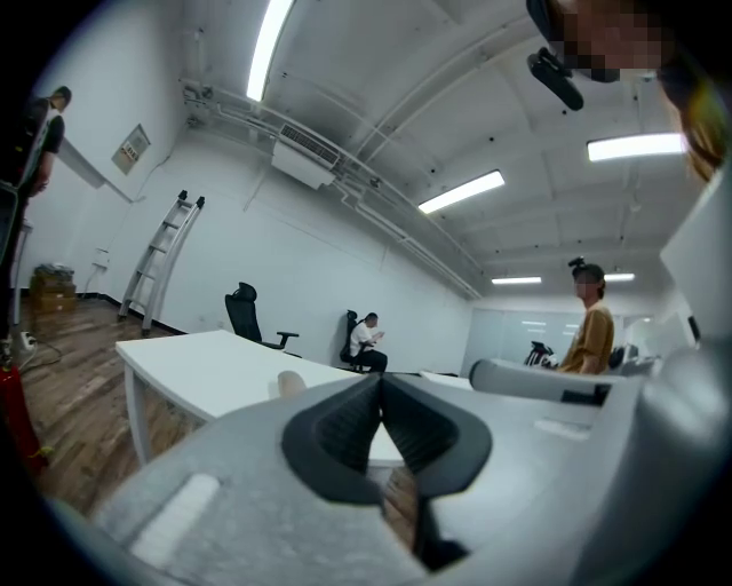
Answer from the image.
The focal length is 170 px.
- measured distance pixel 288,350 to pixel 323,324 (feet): 2.1
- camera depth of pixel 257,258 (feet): 6.8
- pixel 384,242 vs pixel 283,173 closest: pixel 283,173
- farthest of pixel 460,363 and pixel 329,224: pixel 460,363
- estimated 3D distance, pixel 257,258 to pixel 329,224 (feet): 4.0
